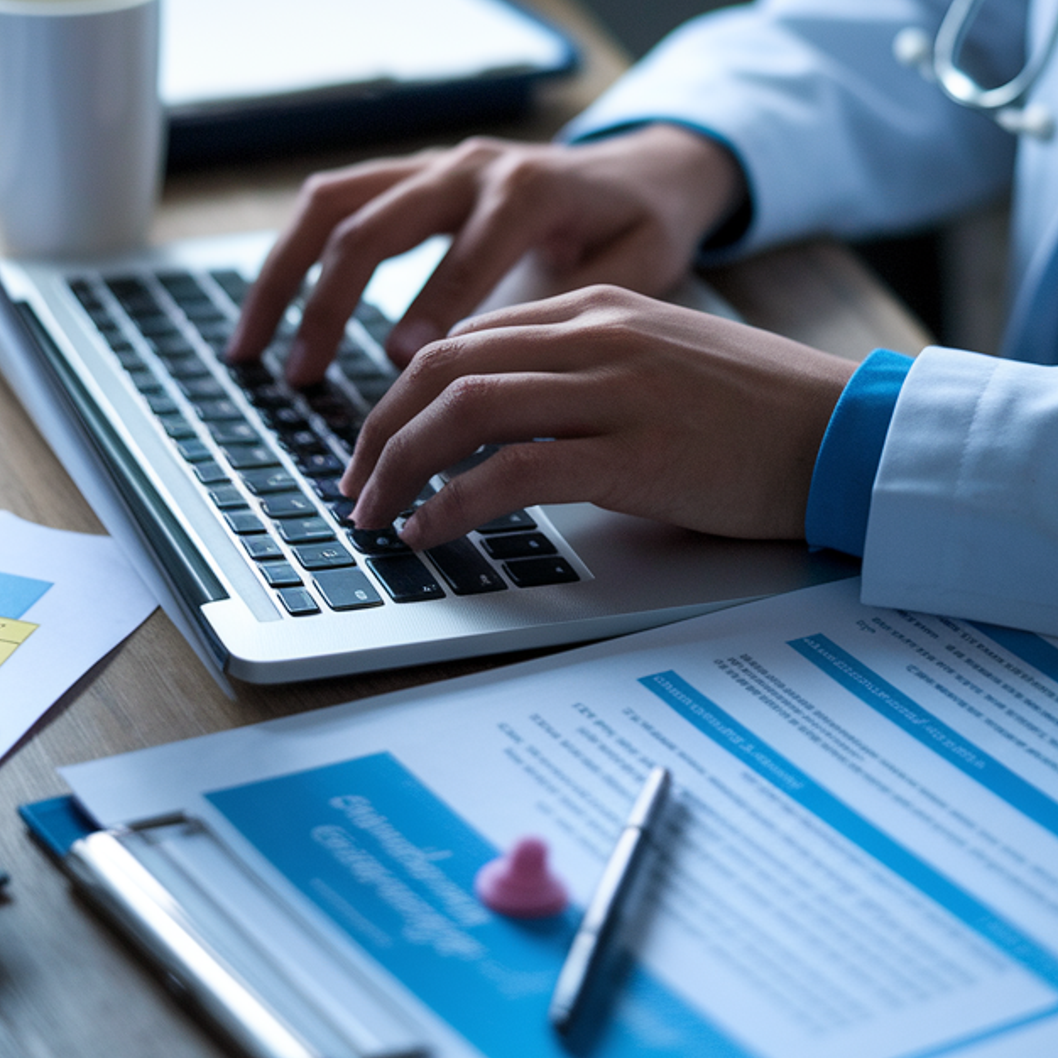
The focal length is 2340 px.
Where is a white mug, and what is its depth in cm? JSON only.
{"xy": [70, 105], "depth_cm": 90.0}
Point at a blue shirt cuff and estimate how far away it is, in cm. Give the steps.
Location: (854, 453)
Endpoints: (823, 546), (884, 350)
Size in pixels = sqrt((884 - 823)^2 + (546 - 350)^2) = 205 px
Actual size ≈ 6.4 cm
Distance = focal length * actual size / size in pixels = 2340 * 6.4 / 205 = 73.1 cm
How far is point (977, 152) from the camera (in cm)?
111.2
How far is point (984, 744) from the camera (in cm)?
65.4
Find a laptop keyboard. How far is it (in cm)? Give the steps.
Location: (294, 452)
Endpoints: (73, 279), (484, 595)
Size in pixels = sqrt((484 - 73)^2 + (595 - 279)^2) = 518 px
Actual size ≈ 17.1 cm
Distance = focal length * actual size / size in pixels = 2340 * 17.1 / 518 = 77.2 cm
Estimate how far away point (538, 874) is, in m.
0.592
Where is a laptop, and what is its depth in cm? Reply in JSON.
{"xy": [244, 430], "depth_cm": 78.7}
